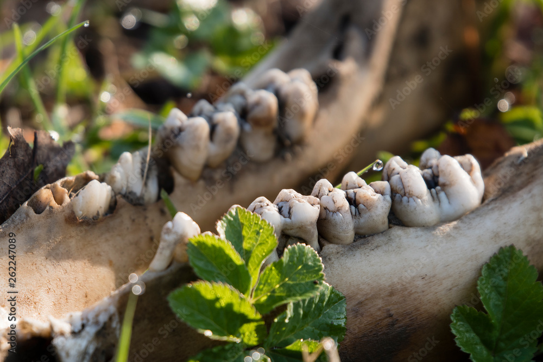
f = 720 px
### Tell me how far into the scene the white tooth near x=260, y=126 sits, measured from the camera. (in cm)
around 22.5 cm

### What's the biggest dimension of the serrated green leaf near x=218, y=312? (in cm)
around 2.3 cm

